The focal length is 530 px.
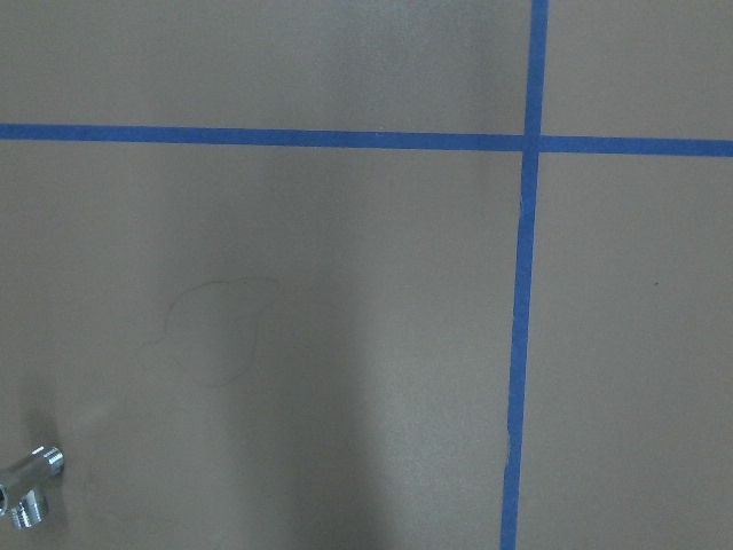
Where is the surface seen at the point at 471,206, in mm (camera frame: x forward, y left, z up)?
(332, -66, 42)

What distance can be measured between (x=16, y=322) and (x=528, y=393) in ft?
1.119

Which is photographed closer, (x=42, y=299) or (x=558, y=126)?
(x=558, y=126)

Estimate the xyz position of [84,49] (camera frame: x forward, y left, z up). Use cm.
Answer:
(33.8, 18.1, 14.3)

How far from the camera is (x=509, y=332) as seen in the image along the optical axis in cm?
33.6

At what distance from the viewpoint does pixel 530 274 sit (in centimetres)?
33.3

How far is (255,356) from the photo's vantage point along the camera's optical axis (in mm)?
346

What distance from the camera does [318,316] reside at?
34.2 centimetres

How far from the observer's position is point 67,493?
359mm

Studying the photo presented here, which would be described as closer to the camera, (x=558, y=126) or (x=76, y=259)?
(x=558, y=126)

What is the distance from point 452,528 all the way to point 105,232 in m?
0.300

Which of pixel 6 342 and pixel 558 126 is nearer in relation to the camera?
pixel 558 126

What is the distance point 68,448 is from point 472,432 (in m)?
0.272

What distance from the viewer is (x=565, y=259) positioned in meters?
0.331

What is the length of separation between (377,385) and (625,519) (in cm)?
18.3

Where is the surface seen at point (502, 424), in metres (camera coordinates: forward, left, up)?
(0.341, -0.087, -0.097)

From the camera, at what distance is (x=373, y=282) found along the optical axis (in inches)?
13.34

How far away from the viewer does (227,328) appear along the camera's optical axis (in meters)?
0.346

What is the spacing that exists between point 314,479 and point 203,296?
0.142 m

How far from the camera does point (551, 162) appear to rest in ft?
1.075

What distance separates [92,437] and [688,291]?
0.399m
